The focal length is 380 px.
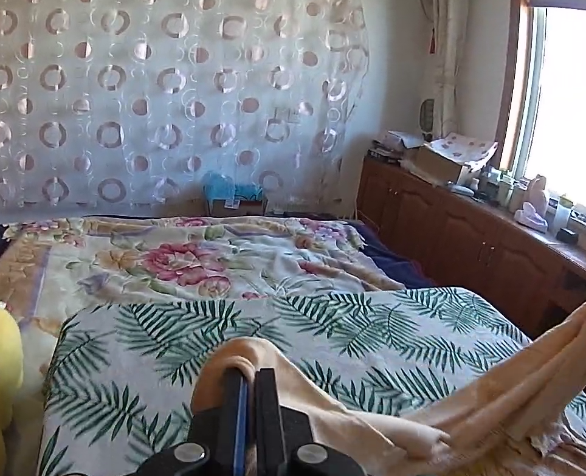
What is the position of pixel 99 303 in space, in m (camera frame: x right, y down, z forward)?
(-0.479, 0.155, 0.839)

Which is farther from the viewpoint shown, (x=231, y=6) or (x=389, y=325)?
(x=231, y=6)

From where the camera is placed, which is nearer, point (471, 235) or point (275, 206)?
point (471, 235)

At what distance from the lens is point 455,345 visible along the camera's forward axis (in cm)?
48.9

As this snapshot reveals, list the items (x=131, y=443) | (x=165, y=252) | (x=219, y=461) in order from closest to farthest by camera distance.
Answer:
(x=219, y=461) → (x=131, y=443) → (x=165, y=252)

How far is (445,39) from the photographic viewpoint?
1995 mm

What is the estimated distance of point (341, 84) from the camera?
2.183 metres

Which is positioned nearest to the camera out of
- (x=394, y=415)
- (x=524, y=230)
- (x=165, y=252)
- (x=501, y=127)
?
(x=394, y=415)

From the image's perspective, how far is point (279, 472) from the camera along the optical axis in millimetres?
68

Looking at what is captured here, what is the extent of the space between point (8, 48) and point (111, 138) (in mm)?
828

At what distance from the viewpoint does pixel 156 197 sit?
203.4cm

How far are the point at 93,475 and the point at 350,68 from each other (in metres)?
2.382

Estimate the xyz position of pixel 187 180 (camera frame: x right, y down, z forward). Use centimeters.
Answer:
(-59.3, -34.0, 207.7)

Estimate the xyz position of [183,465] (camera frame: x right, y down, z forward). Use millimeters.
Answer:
(-22, 46, 64)

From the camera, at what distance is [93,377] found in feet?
1.045

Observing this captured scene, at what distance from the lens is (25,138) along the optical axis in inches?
63.08

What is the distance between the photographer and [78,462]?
225 millimetres

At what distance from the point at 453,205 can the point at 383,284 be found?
83.8cm

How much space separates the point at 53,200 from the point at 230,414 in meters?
2.159

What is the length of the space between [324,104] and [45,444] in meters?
2.233

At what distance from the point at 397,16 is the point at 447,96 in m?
0.651

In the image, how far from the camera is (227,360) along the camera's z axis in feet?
0.395

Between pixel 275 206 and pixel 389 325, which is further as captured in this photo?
pixel 275 206
